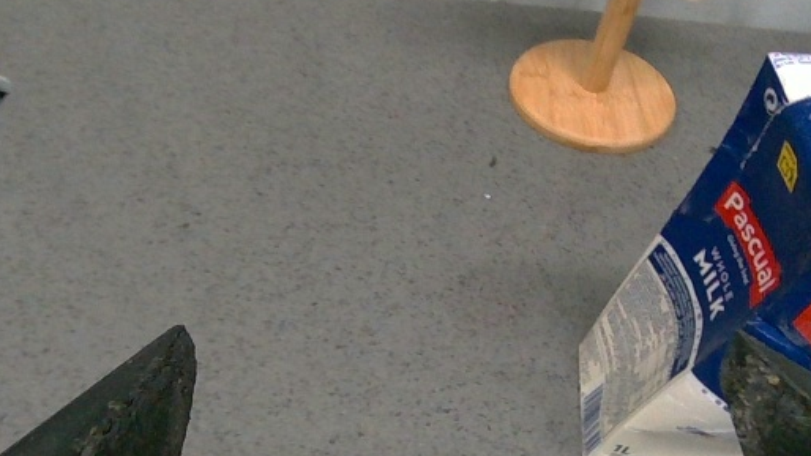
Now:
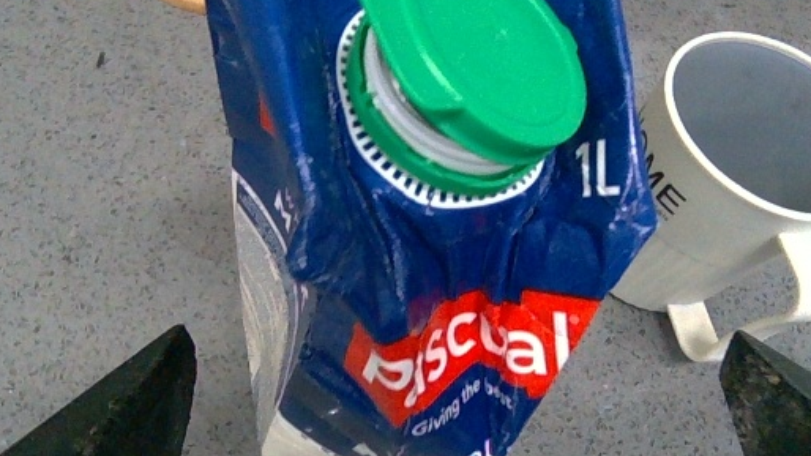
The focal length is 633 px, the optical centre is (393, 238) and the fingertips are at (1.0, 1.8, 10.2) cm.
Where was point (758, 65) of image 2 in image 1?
out of view
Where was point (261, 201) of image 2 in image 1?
[677, 257]
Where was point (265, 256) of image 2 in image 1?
[658, 296]
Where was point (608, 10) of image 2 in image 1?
out of view
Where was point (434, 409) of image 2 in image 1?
out of view
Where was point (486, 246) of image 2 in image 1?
out of view
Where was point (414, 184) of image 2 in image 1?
out of view
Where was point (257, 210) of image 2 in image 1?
[670, 262]
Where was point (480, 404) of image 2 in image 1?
out of view
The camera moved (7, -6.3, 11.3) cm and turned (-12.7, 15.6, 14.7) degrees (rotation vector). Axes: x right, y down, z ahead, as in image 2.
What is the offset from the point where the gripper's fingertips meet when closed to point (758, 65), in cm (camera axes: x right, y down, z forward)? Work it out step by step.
Same point in image 1: out of view, so can't triangulate
Depth by eye ≈ 24.8 cm
Right of the camera ≈ 14.5 cm
Down from the camera ≈ -6.9 cm
From the fingertips = (right, down, depth) - fingertips = (14.5, -6.9, 24.8) - (1.0, 1.8, 10.2) = (13.5, -8.7, 14.6) cm
Between the fingers? no
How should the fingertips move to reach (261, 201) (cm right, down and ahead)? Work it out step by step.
Same point in image 1: (677, 257)
Lens distortion: small
Without the rotation = (677, 257) rotated by (12.7, -15.6, -14.7) degrees = (473, 71)
Disparity in x = 473 - 261 = 212 px
Pixels from centre = 473 - 393 = 80 px
Depth = (focal length × move right - pixels from centre × move ahead) / disparity = (633 × 7 - 80 × 11.3) / 212 = (4431 - 904) / 212 = 3527 / 212 = 16.6 cm
Right of the camera = (x - centre x) × depth / focal length = (261 - 393) × 16.6 / 633 = -3.5 cm
Down from the camera = (y - centre y) × depth / focal length = (201 - 238) × 16.6 / 633 = -1.0 cm
From the fingertips = (right, down, depth) - fingertips = (-3.5, -1.0, 16.6) - (1.0, 1.8, 10.2) = (-4.5, -2.8, 6.4) cm
Between the fingers? no
